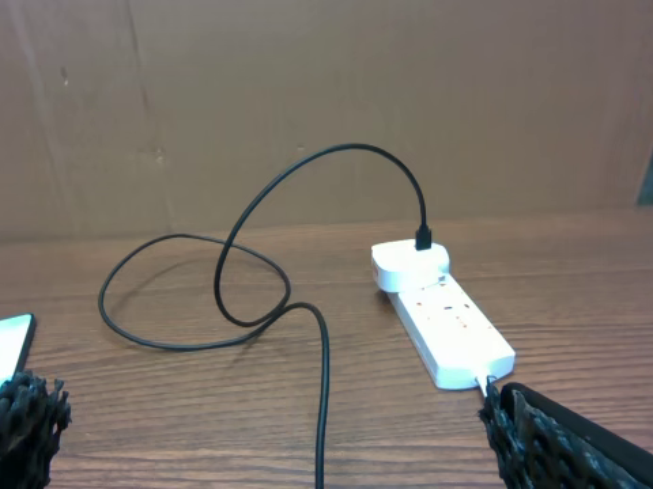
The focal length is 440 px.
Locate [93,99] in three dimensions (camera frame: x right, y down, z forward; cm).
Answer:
(-30.3, -18.9, 54.2)

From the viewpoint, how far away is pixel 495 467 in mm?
286

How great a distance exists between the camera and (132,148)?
0.575 meters

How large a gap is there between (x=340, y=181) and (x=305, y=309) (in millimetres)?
234

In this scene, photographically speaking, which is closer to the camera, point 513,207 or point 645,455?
point 645,455

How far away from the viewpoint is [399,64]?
557mm

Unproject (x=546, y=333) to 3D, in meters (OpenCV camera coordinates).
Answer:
(0.192, 0.078, 0.408)

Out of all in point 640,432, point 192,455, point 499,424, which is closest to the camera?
point 499,424

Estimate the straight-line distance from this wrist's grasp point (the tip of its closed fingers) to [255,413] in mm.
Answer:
251

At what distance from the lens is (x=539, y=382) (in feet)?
1.157

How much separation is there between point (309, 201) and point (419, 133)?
173 mm

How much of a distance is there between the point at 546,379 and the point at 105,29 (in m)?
0.591

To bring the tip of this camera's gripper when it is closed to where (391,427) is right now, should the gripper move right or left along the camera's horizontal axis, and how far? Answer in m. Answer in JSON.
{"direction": "right", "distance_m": 0.054}

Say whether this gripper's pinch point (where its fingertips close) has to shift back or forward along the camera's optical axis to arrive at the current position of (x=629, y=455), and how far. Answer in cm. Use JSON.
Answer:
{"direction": "back", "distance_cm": 2.6}

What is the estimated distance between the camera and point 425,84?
57.1 cm

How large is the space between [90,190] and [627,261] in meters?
0.679

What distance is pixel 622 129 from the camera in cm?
61.7

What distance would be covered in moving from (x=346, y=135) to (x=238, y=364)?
0.346m

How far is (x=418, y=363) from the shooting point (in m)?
0.374

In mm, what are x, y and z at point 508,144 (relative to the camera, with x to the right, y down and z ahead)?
(241, -134, 614)

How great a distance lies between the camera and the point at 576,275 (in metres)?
0.497

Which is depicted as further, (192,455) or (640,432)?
(640,432)

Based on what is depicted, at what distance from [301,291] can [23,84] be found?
446mm

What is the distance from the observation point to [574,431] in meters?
0.076

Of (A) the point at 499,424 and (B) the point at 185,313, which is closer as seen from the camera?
(A) the point at 499,424

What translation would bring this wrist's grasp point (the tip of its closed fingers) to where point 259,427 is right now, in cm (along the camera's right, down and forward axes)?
(-3.9, 9.7, 21.8)

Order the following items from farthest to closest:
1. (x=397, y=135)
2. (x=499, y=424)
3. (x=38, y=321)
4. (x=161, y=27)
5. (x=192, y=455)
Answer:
1. (x=397, y=135)
2. (x=161, y=27)
3. (x=38, y=321)
4. (x=192, y=455)
5. (x=499, y=424)
